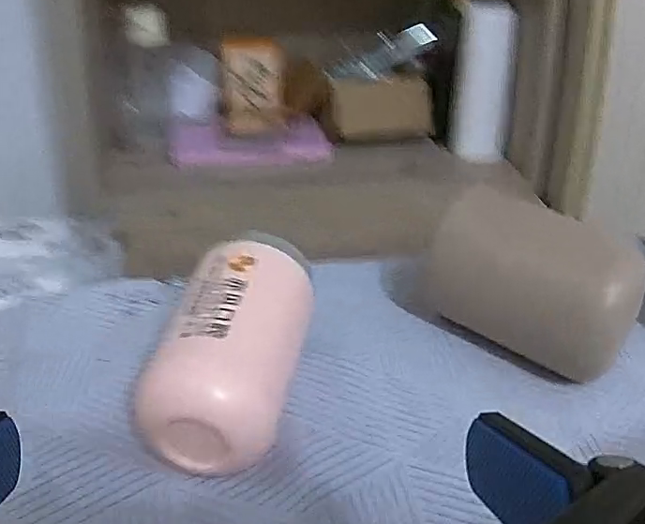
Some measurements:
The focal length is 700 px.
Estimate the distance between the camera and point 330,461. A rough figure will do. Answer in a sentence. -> Point 330,461 sits 30 cm from the camera.
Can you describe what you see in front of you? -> A pink bottle-shaped container with dark printing and a brownish-grey cylindrical container are lying on a pale, textured cloth. Behind them is a recessed wooden shelf holding a pink flat item, an orange box, a brown box and a white cylinder. Parts of my gripper with blue pads show at the lower edges, and some clear plastic lies at the left.
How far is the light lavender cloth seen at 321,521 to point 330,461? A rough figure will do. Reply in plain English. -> Straight-line distance, the light lavender cloth seen at 321,521 to point 330,461: 3 cm.
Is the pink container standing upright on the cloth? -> No, it's lying on its side.
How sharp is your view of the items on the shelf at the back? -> They look blurry.
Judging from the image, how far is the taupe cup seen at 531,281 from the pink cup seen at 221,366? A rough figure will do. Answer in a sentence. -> The direct distance between the taupe cup seen at 531,281 and the pink cup seen at 221,366 works out to 16 cm.
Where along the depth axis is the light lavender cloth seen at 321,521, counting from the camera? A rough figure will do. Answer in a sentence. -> The distance from the camera to the light lavender cloth seen at 321,521 is 27 cm.
